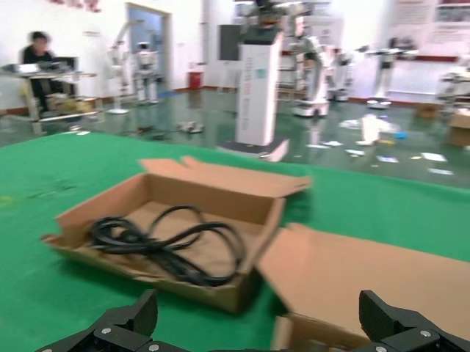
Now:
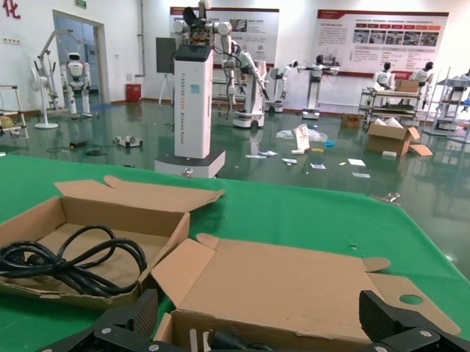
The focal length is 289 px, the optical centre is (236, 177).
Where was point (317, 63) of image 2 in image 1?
[390, 47]
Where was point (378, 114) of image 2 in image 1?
[460, 104]
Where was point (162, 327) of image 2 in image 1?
[282, 335]
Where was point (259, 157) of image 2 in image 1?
[321, 147]
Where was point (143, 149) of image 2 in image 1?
[204, 135]
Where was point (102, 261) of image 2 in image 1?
[189, 244]
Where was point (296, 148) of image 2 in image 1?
[362, 139]
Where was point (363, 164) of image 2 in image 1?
[441, 159]
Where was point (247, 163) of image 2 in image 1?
[306, 153]
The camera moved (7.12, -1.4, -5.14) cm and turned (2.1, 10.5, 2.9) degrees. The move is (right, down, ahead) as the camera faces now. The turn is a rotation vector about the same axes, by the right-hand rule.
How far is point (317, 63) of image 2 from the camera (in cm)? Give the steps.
Same point in image 1: (390, 47)
Lens distortion: small
Corrected for the turn = (390, 47) rotated by (-2.1, -10.5, -2.9) degrees = (320, 63)
Disparity in x = 320 - 317 = 3 px, too small to triangulate
Depth ~ 640.6 cm
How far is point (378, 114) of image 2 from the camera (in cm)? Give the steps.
Same point in image 1: (460, 104)
Lens distortion: small
Corrected for the turn = (460, 104) rotated by (-2.1, -10.5, -2.9) degrees = (381, 114)
Disparity in x = 381 - 378 = 3 px, too small to triangulate
Depth ~ 578.8 cm
